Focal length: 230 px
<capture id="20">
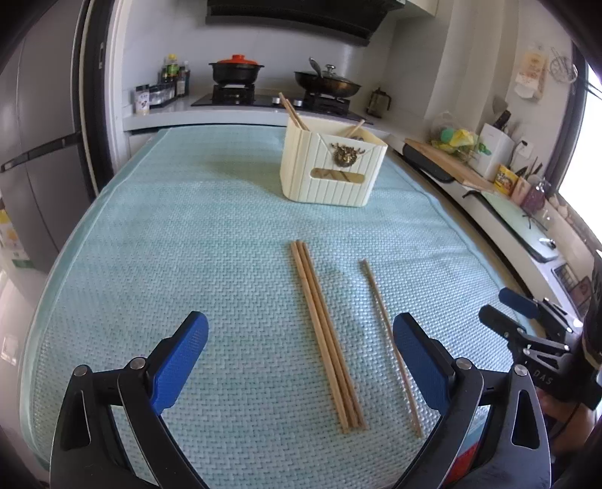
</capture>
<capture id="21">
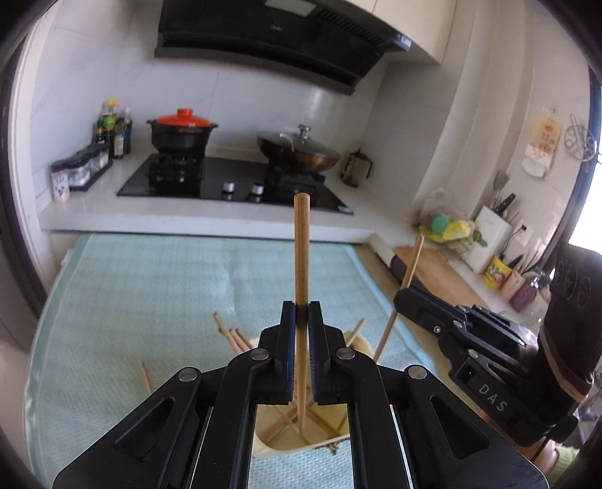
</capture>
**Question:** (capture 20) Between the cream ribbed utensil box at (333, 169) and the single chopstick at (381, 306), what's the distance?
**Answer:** I'd say 21.9 cm.

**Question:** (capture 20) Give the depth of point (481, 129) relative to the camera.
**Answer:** I'd estimate 71.0 cm.

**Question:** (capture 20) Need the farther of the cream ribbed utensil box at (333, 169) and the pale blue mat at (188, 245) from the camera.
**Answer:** Looks like the cream ribbed utensil box.

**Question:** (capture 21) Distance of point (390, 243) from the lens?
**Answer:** Its depth is about 67.2 cm.

